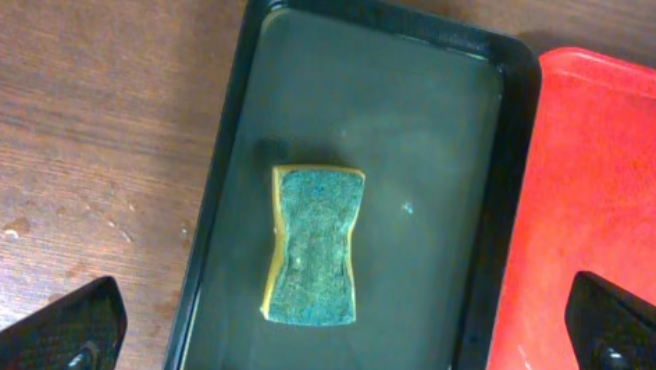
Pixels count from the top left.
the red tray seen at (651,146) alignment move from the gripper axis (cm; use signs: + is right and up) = [+23.4, -8.4]
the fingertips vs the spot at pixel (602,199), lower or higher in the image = lower
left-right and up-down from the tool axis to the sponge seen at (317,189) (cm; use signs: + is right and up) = [-1.8, -7.4]
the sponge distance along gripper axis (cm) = 15.9
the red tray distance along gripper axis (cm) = 23.8
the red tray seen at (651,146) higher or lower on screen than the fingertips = higher
